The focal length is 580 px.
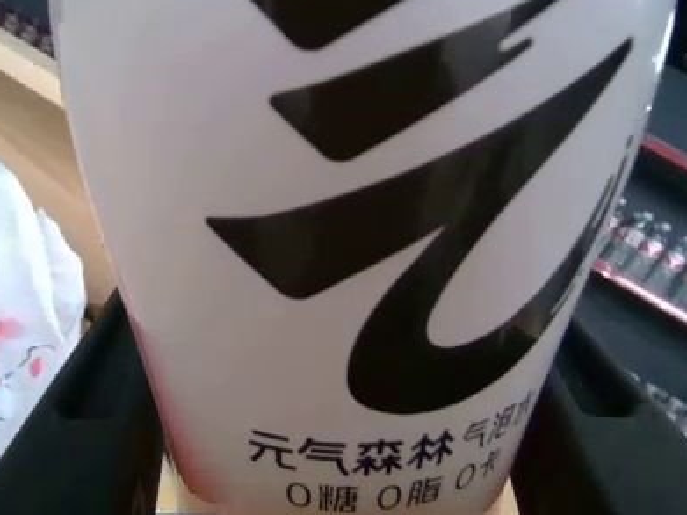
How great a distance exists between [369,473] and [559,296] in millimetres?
31

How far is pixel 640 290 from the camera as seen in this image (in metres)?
1.88

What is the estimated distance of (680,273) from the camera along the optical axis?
6.230 feet

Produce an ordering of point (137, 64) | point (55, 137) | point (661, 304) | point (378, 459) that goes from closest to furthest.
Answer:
point (137, 64), point (378, 459), point (55, 137), point (661, 304)

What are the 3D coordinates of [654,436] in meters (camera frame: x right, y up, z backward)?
(0.040, -0.023, -0.079)

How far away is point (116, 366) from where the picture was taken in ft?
0.28

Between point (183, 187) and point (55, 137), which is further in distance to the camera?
point (55, 137)

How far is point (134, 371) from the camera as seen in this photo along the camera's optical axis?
0.274ft

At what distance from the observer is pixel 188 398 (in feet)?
0.23

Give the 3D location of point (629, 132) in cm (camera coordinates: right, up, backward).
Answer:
(2.8, 1.2, -6.1)

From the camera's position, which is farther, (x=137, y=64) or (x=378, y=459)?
(x=378, y=459)

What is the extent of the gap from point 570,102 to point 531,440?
5.4 cm

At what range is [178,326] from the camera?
0.211 ft

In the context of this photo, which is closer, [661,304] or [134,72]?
[134,72]

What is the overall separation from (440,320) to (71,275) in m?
0.35

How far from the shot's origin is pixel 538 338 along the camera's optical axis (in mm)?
71

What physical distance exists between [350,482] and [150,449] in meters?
0.03

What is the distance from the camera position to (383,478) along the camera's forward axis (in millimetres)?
72

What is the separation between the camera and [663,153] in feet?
6.03

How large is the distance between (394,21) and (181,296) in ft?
0.11

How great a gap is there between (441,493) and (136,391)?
0.04 m

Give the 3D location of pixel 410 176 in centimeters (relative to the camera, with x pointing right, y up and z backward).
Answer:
(0.6, 0.7, -5.3)

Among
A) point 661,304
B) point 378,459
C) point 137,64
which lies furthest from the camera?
point 661,304
